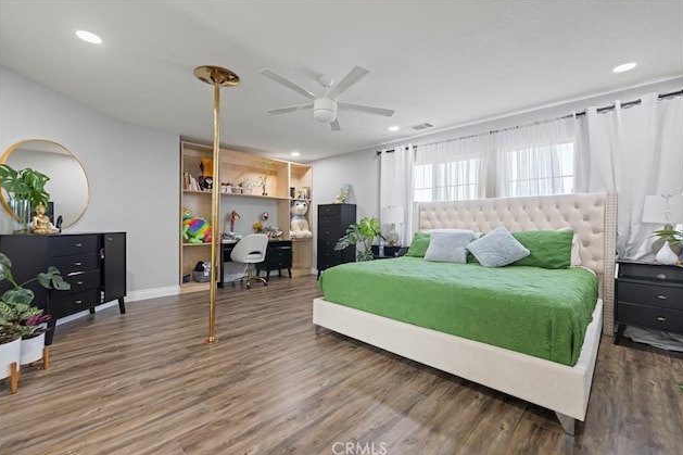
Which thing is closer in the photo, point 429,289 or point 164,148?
point 429,289

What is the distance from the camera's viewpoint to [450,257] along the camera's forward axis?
10.9ft

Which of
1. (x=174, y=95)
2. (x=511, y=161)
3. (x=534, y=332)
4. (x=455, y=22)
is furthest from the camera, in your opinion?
(x=511, y=161)

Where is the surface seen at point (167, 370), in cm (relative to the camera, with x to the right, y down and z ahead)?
(-128, 105, 215)

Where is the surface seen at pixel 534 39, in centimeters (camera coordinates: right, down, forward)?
(147, -143, 223)

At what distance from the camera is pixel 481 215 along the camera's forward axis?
3.88m

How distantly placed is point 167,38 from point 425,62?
2.07 m

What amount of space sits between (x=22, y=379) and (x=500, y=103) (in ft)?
16.3

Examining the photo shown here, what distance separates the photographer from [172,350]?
2.49 m

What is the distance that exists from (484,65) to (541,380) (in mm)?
2488

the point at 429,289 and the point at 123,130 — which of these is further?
the point at 123,130

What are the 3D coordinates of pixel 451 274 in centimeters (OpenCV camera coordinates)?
(93, 39, 248)

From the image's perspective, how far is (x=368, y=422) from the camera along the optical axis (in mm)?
1607

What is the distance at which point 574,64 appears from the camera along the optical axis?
2.58 metres

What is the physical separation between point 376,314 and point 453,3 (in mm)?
2295

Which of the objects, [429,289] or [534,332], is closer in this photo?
[534,332]

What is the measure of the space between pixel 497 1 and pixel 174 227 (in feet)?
15.3

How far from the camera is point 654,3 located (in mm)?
1861

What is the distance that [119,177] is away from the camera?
3987mm

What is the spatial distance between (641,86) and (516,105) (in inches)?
42.4

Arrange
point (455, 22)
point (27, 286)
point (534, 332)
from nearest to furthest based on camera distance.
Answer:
1. point (534, 332)
2. point (455, 22)
3. point (27, 286)

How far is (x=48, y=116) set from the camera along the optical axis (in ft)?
9.97

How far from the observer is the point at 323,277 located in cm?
297
